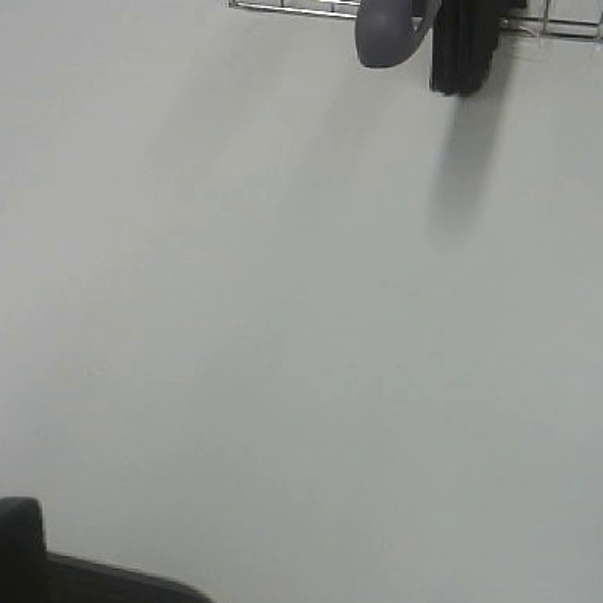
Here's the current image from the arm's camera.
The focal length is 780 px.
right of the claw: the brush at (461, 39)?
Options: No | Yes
Yes
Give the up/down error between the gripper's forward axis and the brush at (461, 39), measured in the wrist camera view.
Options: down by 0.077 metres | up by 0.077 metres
up by 0.077 metres
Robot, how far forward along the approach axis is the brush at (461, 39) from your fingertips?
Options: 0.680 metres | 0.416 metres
0.416 metres
